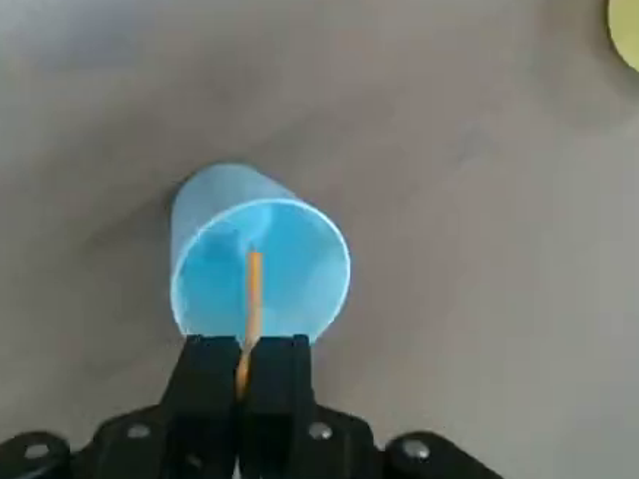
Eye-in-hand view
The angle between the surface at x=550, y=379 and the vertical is 90 degrees.
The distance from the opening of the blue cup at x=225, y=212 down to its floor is 8 centimetres.
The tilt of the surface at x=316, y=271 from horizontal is 84 degrees.
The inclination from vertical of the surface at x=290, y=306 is 4 degrees.
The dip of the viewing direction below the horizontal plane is 59 degrees.
